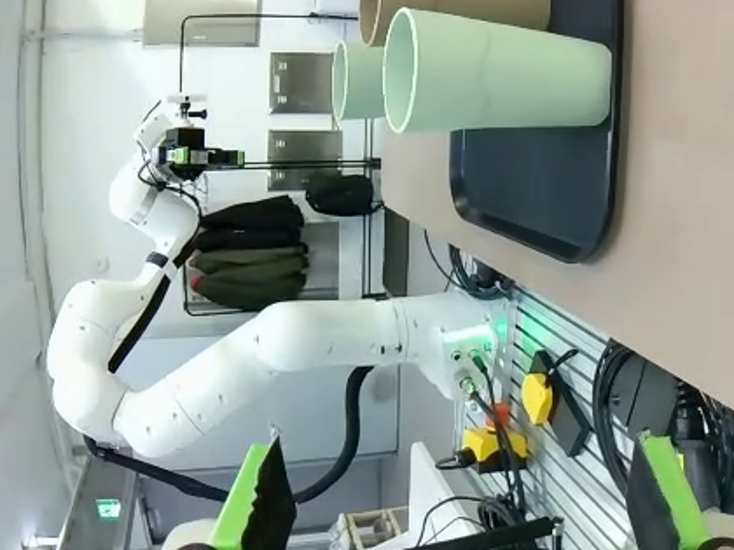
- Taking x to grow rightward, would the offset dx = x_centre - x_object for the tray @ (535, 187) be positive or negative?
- negative
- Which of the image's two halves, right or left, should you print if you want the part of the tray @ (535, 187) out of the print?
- left
